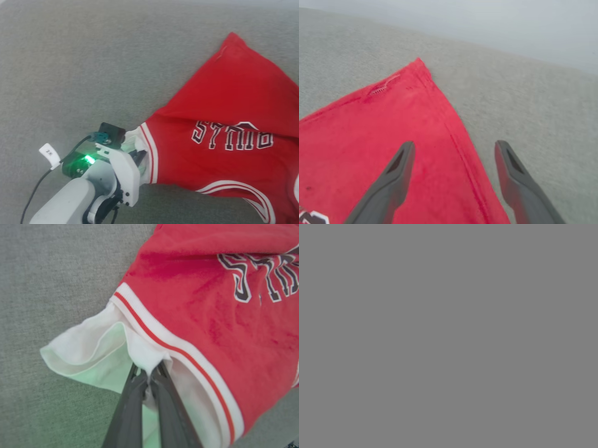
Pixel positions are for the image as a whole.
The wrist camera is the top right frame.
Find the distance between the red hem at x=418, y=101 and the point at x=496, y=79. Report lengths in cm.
11.3

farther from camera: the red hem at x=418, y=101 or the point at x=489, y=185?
red hem at x=418, y=101

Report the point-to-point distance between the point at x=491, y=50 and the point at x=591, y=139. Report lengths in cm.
18.8

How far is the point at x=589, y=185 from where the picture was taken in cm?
19.9

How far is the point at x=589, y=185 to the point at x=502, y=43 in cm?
35.3

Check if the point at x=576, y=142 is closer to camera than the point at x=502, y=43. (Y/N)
Y

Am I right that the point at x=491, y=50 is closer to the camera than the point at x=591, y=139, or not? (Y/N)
N

